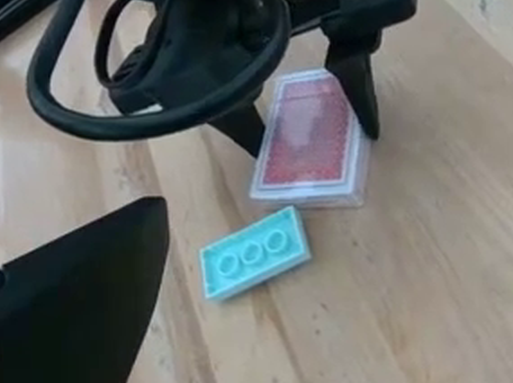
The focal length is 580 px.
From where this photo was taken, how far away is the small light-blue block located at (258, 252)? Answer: 33.1 cm
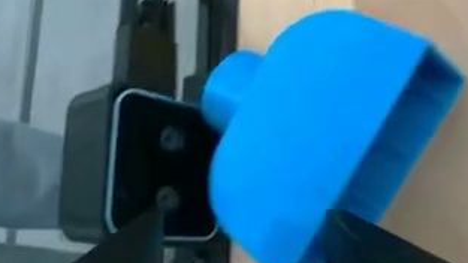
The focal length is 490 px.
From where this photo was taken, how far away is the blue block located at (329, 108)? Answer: 10.9 cm
